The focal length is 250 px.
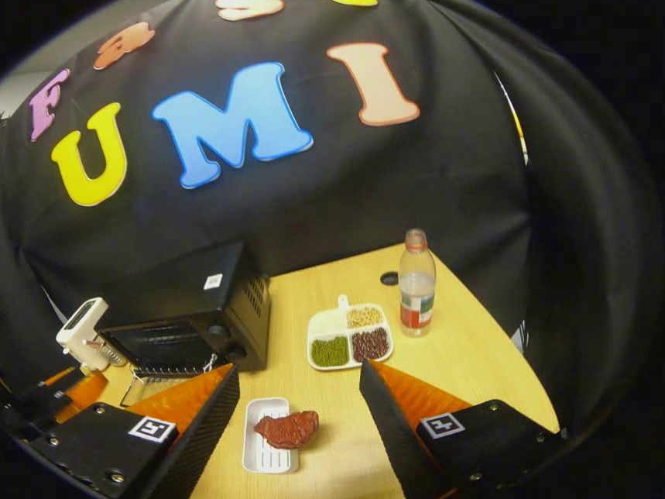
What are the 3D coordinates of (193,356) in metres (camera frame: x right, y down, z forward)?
(-0.285, 0.254, 0.414)

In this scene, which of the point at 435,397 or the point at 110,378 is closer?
the point at 435,397

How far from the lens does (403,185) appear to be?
1.938ft

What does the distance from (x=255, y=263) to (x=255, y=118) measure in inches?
15.43

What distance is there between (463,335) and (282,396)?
342mm

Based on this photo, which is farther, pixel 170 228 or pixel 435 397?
pixel 170 228

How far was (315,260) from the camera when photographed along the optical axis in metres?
0.667

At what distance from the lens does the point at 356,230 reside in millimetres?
639

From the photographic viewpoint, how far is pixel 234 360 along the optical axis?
1.172 feet

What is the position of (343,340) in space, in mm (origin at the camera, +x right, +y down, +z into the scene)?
(24, 188, 427)

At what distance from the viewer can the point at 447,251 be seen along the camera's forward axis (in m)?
0.684

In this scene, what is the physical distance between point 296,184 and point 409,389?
0.539m

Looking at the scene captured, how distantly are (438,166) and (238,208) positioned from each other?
1.711ft

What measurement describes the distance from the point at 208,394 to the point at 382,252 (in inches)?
24.76

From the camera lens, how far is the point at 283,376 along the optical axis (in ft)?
1.270

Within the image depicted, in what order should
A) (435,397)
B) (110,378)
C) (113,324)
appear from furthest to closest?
(110,378)
(113,324)
(435,397)

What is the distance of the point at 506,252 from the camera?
0.640m

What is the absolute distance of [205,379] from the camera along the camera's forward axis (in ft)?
0.347

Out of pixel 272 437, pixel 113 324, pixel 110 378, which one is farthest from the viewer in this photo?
pixel 110 378

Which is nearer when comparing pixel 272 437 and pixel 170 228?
pixel 272 437

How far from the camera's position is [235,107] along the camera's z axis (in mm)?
453

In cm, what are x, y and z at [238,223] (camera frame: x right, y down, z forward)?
(-23.2, -7.6, 58.6)

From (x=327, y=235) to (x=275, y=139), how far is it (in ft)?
0.976
